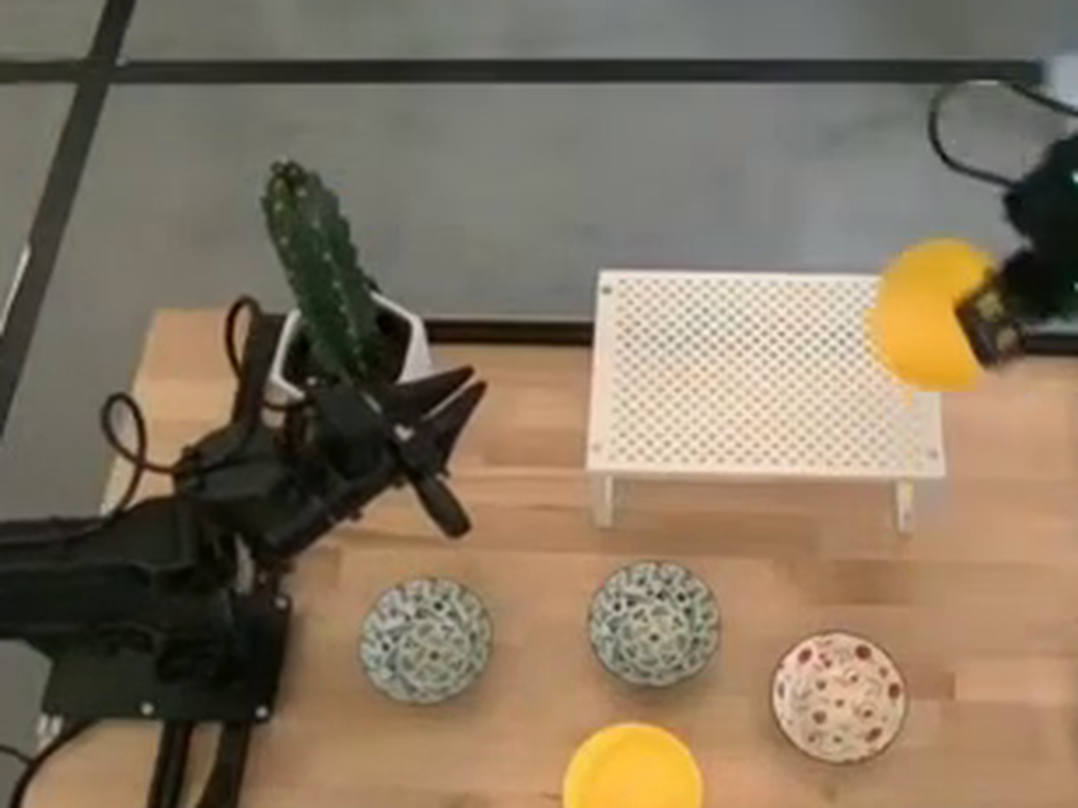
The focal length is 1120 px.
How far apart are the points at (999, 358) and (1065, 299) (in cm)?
6.3
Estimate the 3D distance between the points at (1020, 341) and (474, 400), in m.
0.415
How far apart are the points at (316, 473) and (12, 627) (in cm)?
26.1
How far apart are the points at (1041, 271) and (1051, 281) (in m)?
0.013
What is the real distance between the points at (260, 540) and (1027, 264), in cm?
60.8
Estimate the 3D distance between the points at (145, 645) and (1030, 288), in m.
0.751
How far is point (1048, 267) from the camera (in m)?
0.793
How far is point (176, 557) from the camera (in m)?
0.807
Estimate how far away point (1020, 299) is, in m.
0.800
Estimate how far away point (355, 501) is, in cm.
84.7
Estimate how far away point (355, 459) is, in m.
0.809
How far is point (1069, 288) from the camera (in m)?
0.780
